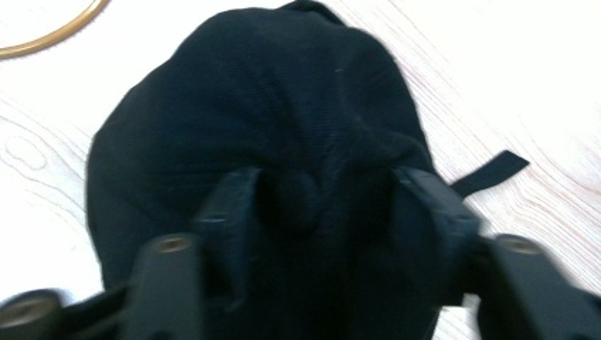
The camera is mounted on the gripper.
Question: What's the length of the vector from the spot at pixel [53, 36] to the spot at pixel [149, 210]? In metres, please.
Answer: Just about 0.147 m.

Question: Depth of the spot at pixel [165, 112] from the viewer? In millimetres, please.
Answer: 107 mm, roughly.

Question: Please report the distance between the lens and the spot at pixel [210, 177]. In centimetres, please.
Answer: Depth: 10.2 cm.

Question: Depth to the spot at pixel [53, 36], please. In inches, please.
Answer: 6.9 in, roughly.

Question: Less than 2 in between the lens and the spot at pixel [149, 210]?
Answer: nope

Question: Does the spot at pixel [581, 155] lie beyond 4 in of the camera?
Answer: yep

